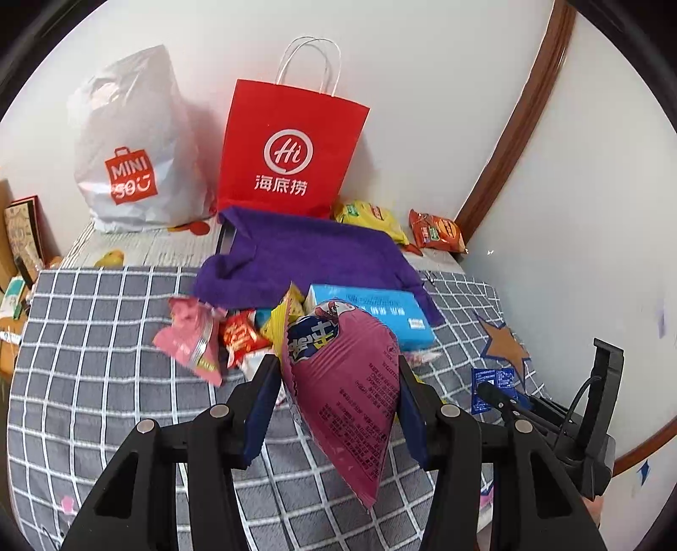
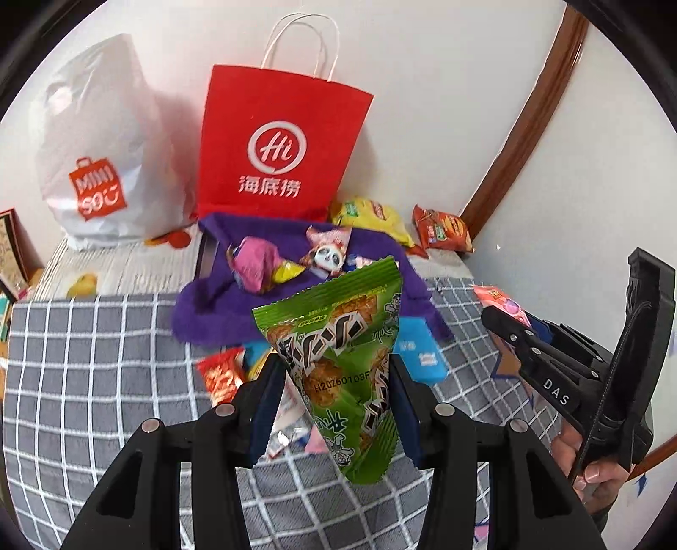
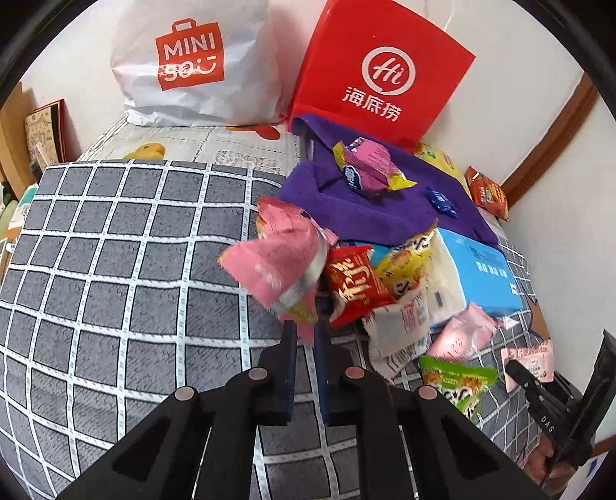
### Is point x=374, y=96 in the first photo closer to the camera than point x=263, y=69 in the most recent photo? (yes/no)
No

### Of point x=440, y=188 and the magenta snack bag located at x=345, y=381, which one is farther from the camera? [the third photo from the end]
point x=440, y=188

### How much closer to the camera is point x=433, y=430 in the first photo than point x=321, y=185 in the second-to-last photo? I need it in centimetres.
32.5

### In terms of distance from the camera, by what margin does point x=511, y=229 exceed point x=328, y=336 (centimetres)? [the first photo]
48.5

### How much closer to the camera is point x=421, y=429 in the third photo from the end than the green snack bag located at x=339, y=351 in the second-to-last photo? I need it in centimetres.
2.9

